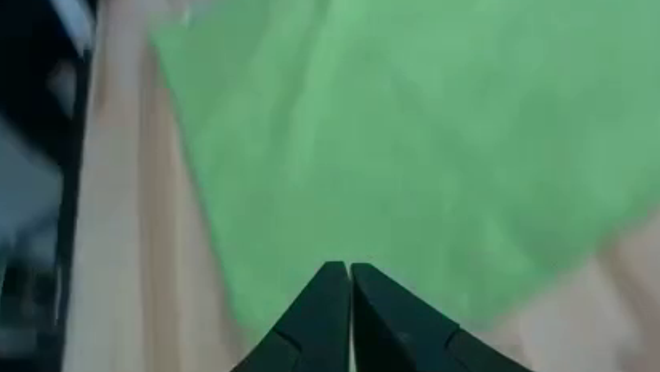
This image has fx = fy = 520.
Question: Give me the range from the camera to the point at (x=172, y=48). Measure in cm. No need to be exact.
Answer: About 46 centimetres.

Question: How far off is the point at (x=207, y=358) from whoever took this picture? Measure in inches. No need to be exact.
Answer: About 11 inches.

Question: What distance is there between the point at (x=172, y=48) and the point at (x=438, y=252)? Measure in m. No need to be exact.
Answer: About 0.32 metres.

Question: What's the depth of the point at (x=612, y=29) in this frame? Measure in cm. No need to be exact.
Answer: About 28 centimetres.

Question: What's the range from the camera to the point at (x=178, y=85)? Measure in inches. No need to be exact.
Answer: About 17 inches.

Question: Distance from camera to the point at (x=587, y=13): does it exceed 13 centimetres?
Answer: Yes.

